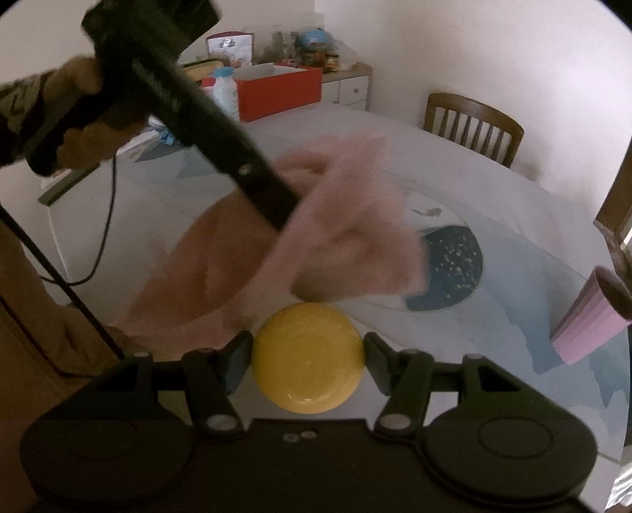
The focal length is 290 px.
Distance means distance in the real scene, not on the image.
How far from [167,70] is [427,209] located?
40.5 centimetres

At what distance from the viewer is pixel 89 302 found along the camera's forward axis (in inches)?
10.97

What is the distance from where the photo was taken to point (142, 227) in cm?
37.1

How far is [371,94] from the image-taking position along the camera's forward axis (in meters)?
1.276

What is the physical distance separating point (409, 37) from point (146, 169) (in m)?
1.263

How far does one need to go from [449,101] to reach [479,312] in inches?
45.44

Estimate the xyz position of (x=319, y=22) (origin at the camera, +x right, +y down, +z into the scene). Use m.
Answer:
(0.054, -1.265, 1.112)

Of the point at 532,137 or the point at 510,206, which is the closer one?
the point at 510,206

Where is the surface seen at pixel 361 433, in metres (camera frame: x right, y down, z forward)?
(0.011, 0.034, 0.053)

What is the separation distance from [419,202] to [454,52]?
1.089 m

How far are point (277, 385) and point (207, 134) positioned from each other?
0.358 feet

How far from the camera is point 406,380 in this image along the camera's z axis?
7.6 centimetres

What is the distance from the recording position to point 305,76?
2.266 feet

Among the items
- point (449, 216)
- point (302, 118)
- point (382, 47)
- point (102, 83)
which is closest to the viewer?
point (102, 83)

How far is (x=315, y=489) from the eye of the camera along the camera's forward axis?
0.039 m

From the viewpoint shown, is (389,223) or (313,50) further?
(313,50)

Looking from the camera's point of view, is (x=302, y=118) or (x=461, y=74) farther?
(x=461, y=74)

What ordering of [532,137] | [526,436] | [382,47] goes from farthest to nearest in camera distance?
[382,47] > [532,137] > [526,436]

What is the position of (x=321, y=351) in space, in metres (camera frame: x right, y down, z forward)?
(0.005, 0.035, 0.123)

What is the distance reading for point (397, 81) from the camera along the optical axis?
1161 millimetres

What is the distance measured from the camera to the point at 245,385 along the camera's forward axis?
232mm

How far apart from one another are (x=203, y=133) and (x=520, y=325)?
1.163 ft

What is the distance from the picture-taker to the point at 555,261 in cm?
35.1
